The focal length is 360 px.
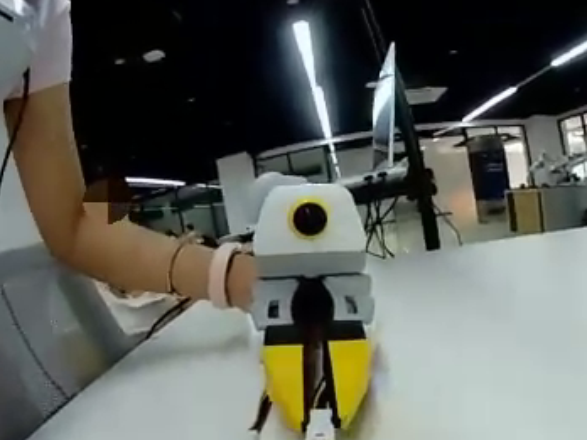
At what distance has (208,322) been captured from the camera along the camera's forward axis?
434 millimetres

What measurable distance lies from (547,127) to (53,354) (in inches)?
259.68

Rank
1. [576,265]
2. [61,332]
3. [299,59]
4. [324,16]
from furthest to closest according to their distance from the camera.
1. [299,59]
2. [324,16]
3. [576,265]
4. [61,332]

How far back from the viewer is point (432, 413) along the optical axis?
5.88 inches

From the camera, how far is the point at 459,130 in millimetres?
5169

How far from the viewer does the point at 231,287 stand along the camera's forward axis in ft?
1.03

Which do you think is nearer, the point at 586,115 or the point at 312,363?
the point at 312,363

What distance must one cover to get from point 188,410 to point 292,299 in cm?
10.5

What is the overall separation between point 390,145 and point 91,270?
0.51 metres

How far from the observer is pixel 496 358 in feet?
0.61

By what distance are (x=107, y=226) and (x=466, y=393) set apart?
36.3 cm

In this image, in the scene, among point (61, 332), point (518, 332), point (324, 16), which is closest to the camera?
point (518, 332)

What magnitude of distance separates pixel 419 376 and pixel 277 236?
12.2 centimetres

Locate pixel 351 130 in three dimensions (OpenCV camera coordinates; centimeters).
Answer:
(86.1, -139.4, 528.2)

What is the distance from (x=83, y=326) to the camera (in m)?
0.33

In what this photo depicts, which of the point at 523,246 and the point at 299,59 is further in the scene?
the point at 299,59

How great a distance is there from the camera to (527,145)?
16.014 ft

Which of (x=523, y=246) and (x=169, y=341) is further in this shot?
(x=523, y=246)

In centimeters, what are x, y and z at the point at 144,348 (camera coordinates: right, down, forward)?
(-17.8, 14.2, 37.0)

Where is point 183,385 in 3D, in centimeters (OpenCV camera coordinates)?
(-9.0, 12.7, 25.0)

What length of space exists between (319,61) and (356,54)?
424mm

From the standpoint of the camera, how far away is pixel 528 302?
0.26 metres

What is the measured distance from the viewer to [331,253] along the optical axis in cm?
21.4
